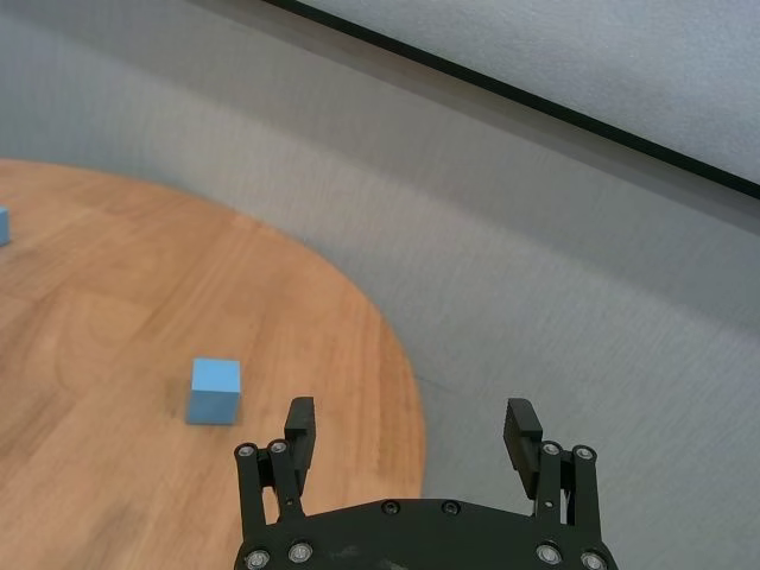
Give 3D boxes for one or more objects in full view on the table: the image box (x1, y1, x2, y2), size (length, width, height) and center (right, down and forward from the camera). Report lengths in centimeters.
blue cube: [185, 359, 240, 425]; [3.0, 2.8, 3.1]; [-11.0, 7.3, 30.8] cm

